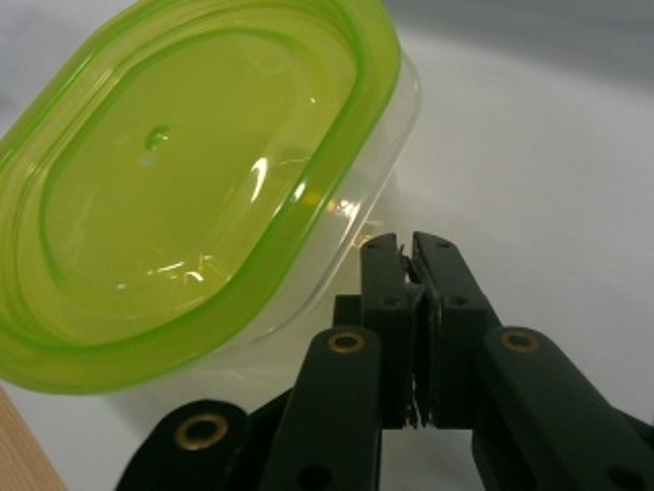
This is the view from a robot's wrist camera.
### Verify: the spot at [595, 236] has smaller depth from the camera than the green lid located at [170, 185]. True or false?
True

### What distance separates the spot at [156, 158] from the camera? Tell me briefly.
0.192 m from the camera.

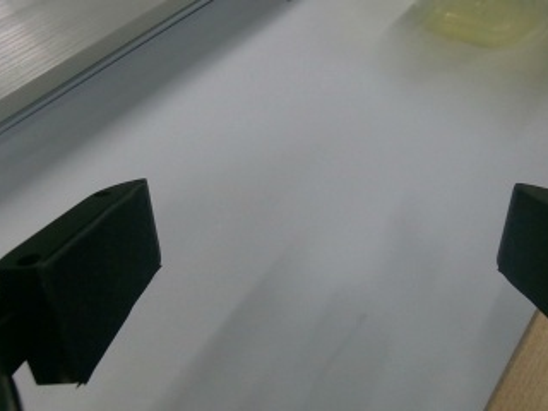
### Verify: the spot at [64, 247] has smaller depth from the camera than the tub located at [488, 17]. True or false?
True

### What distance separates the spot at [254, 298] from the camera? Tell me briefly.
0.136 m from the camera.

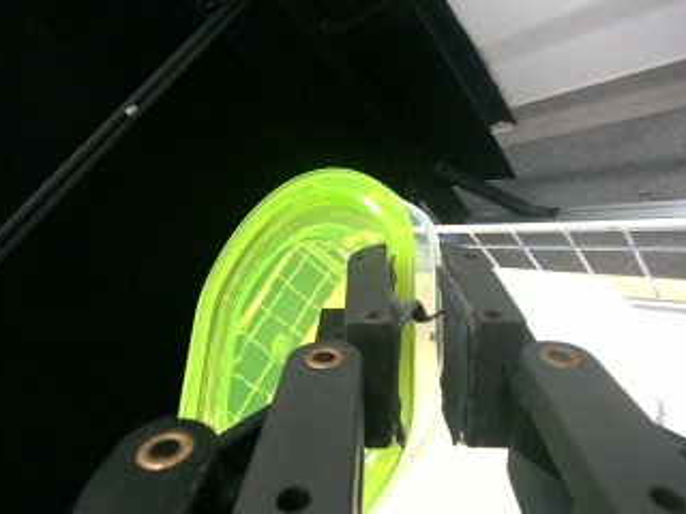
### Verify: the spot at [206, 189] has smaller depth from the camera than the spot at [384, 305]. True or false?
False

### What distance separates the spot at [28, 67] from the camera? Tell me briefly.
0.924 m from the camera.

